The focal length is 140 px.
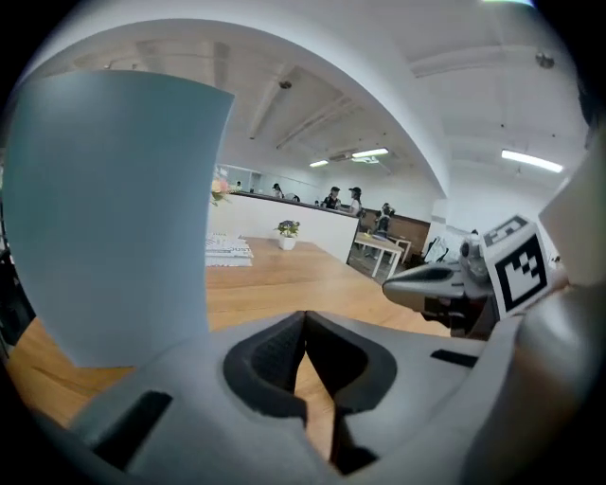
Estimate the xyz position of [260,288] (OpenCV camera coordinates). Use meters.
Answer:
(-0.110, 0.129, 0.363)

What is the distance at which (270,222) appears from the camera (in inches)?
31.96

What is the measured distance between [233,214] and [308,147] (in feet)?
18.32

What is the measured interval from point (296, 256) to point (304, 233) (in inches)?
12.30

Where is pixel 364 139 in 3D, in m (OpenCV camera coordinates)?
(1.856, -3.021, 3.552)

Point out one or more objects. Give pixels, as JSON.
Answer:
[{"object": "blue binder", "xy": [114, 208]}]

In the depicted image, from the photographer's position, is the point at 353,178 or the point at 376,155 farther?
the point at 353,178

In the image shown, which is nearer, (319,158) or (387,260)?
(387,260)

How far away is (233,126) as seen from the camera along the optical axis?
161.45 inches

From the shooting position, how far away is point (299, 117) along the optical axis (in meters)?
3.38

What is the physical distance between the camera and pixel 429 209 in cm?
322.9

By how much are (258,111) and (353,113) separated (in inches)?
102.48

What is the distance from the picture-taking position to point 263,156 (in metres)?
5.14

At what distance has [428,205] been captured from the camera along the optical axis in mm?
3249

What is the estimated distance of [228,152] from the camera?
14.788 feet

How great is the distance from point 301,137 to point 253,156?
1996mm

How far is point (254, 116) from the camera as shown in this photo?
3.46 metres

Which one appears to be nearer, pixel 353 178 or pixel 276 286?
pixel 276 286
